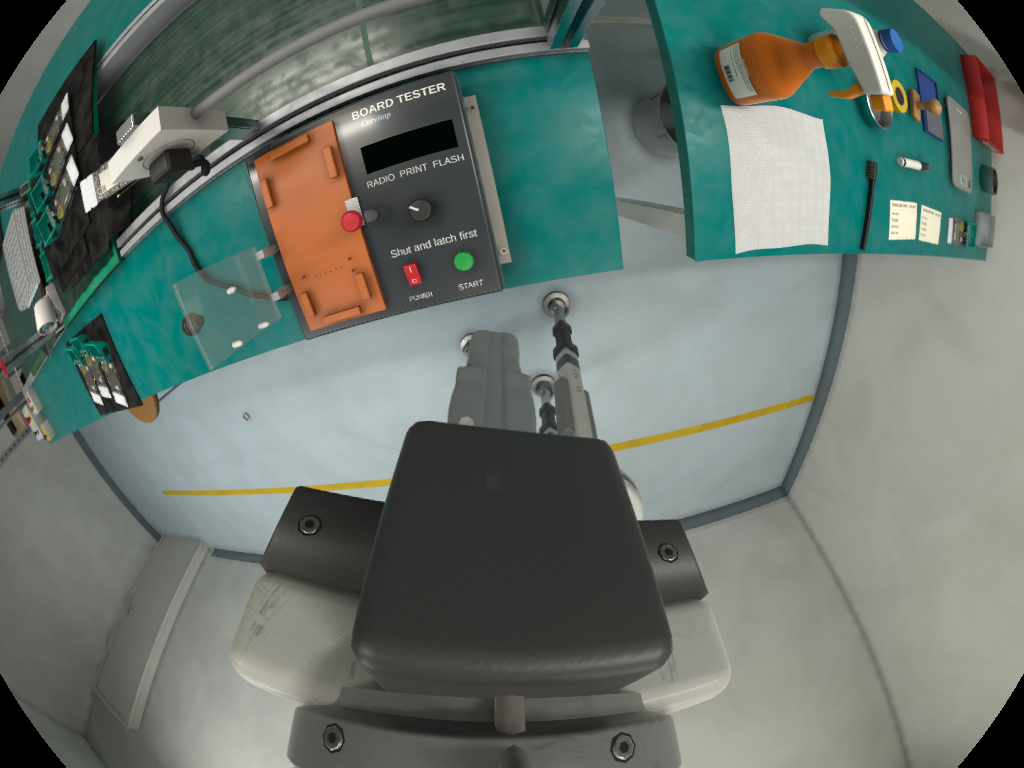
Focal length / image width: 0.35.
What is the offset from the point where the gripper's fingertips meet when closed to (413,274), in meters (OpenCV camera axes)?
(-0.092, -0.095, 0.175)

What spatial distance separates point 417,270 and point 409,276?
0.01m

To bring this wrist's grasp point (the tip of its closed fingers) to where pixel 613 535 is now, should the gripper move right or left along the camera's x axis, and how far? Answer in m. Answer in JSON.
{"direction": "right", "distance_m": 0.020}

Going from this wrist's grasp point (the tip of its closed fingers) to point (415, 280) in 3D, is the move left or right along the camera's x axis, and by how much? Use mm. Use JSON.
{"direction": "left", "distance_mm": 91}

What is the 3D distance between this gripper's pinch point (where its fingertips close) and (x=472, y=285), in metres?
0.21

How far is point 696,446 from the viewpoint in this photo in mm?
1586

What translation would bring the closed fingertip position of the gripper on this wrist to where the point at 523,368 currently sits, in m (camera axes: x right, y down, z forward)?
(0.052, -0.041, 1.161)

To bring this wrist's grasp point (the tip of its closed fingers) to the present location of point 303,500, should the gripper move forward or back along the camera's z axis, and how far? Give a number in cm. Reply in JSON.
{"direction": "back", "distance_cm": 11.1}

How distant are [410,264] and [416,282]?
0.069 feet

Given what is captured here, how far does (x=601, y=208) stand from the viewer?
1.184ft

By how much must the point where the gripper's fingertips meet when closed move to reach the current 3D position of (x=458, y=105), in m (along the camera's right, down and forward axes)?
(-0.041, -0.244, 0.091)

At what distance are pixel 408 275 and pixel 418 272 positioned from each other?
11mm

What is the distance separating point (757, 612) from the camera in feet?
4.15

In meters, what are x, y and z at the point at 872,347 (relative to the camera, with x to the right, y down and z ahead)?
(1.606, -0.163, 0.987)

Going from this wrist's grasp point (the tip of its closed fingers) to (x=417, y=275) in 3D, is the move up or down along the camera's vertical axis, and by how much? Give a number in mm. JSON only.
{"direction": "up", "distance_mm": 94}

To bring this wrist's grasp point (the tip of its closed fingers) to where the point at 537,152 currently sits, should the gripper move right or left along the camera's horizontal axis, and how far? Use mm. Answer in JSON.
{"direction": "right", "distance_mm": 36}

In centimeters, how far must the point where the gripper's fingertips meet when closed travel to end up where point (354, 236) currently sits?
25.2

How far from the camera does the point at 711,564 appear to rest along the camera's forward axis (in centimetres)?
160.2

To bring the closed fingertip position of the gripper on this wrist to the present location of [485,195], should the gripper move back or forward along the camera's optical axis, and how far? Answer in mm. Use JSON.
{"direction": "forward", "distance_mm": 183}

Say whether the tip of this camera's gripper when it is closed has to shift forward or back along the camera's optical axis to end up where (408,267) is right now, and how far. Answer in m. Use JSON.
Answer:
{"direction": "forward", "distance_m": 0.169}
